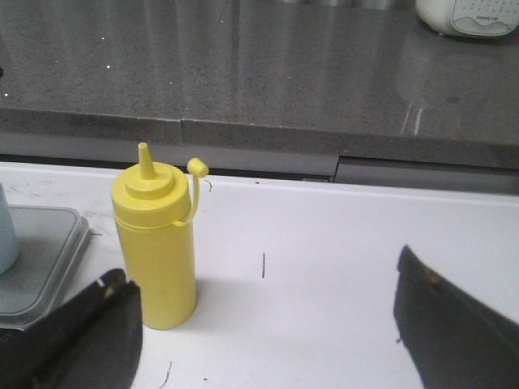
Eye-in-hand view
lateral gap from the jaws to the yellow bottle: left by 8 centimeters
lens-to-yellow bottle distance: 30 centimeters
